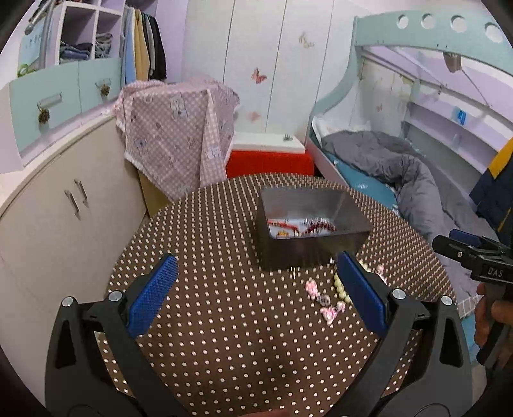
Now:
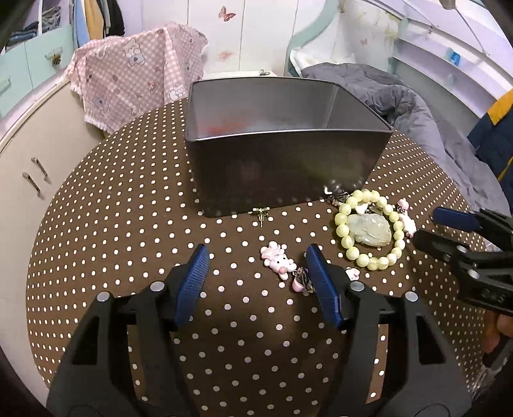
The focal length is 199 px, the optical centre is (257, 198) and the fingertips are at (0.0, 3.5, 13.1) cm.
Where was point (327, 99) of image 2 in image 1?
[337, 202]
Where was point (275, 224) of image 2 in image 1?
[302, 277]
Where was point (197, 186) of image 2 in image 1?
[260, 252]
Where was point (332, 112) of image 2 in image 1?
[339, 210]
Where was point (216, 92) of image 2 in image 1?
[274, 195]
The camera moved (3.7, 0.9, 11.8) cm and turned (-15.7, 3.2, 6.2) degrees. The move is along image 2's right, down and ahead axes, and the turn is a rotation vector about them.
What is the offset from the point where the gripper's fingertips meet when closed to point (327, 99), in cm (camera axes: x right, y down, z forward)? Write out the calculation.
Match in image 1: (337, 202)
Lens distortion: too large to triangulate
Estimated depth ≈ 18.1 cm
Right of the camera ≈ 7.3 cm
Down from the camera ≈ -10.4 cm
From the fingertips = (right, down, depth) - fingertips = (7.3, -10.4, 18.1) - (0.0, 3.5, 13.1) = (7.3, -13.9, 5.0) cm
If I closed now, would that point be between the fingertips? no
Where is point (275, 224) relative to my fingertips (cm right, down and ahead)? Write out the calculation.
Match in image 1: (302, 277)
Lens distortion: too large to triangulate
Estimated depth ≈ 14.1 cm
Right of the camera = (x - centre x) · depth / focal length = (275 - 257) · 14.1 / 199 = 1.3 cm
Down from the camera = (y - centre y) · depth / focal length = (224 - 198) · 14.1 / 199 = 1.8 cm
From the fingertips = (right, down, depth) - fingertips = (1.3, 1.8, 14.1) - (0.0, 3.5, 13.1) = (1.3, -1.7, 1.0) cm
If I closed now, would that point be between the fingertips? maybe
